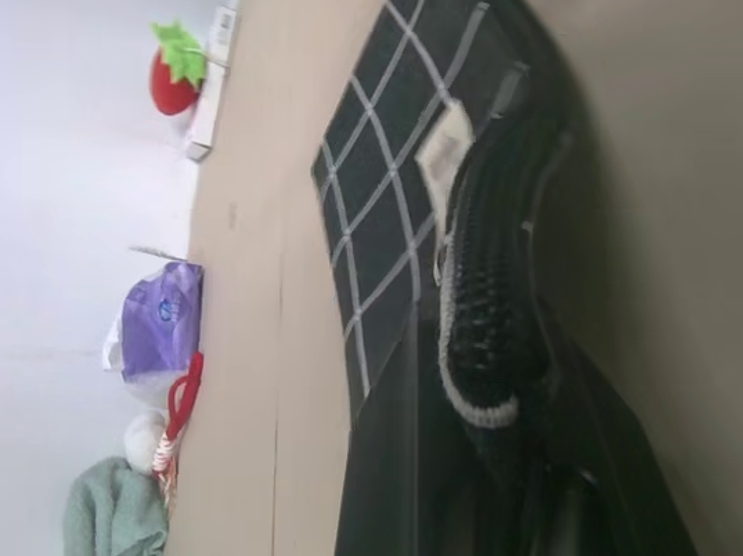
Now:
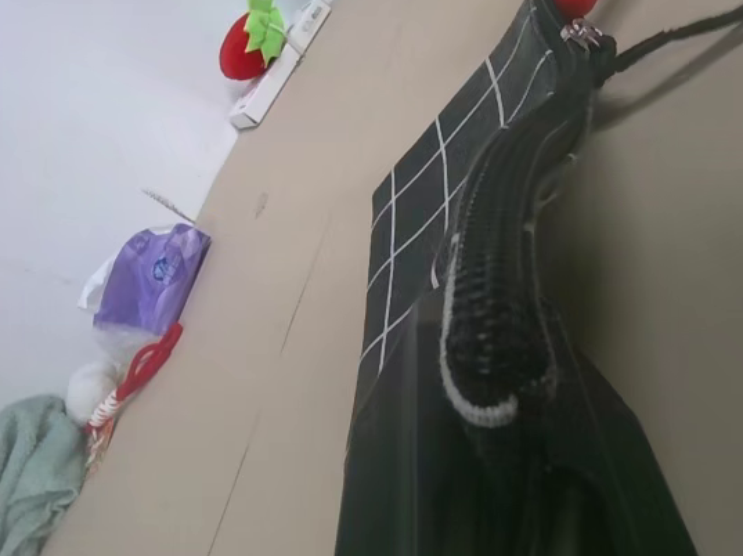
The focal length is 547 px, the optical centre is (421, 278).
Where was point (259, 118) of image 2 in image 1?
[209, 142]
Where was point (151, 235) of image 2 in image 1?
[147, 283]
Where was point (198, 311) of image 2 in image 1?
[211, 334]
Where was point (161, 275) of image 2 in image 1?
[168, 316]
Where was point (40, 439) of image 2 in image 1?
[116, 497]
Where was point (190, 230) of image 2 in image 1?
[179, 265]
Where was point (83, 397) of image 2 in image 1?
[141, 449]
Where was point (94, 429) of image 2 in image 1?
[160, 473]
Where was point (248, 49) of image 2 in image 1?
[174, 79]
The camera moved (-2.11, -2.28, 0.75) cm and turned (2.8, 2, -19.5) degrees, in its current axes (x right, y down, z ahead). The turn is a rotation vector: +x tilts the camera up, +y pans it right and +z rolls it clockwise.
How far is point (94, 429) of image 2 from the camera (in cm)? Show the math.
Match in image 1: (160, 473)
Lens distortion: small
With the camera's turn undone = (160, 473) rotated by (-2.8, -2, 19.5) degrees = (75, 401)
Shift in y = 401 − 429 = -28 px
Pixels from centre = 401 − 278 = 123 px
Depth = (focal length × move down − pixels from centre × move ahead) / shift = (547 × (-2.28) − 123 × 0.75) / (-28) = (-1247.16 − 92.25) / (-28) = -1339.41 / (-28) = 47.8 cm
